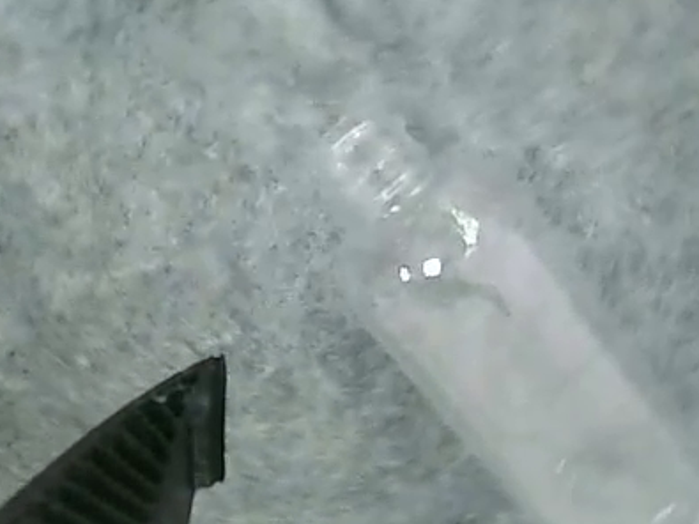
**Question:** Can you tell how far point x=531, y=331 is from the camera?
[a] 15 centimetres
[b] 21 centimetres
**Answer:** b

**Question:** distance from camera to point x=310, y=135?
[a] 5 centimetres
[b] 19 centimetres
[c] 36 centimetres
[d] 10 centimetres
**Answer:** b

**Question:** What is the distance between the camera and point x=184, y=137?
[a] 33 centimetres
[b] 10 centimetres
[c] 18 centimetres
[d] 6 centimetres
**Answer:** c

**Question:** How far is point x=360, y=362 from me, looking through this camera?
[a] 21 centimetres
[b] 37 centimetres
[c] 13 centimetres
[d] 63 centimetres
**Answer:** a

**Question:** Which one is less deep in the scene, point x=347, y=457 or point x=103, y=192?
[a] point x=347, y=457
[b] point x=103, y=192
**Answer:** b

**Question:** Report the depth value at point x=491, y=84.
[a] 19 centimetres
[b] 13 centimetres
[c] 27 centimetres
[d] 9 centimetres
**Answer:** a

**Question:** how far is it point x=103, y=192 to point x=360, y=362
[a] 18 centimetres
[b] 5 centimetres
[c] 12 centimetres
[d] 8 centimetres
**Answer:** d

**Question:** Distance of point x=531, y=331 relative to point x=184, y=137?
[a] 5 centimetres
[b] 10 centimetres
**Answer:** b

